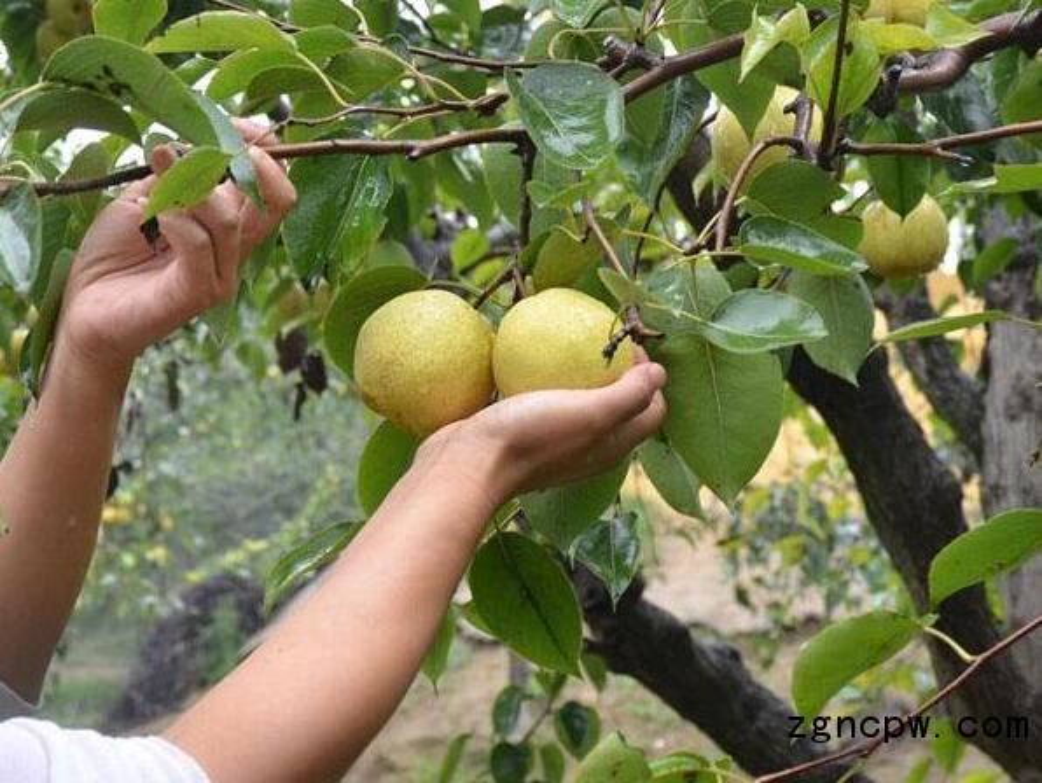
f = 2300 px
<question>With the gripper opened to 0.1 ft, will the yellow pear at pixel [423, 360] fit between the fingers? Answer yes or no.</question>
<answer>No</answer>
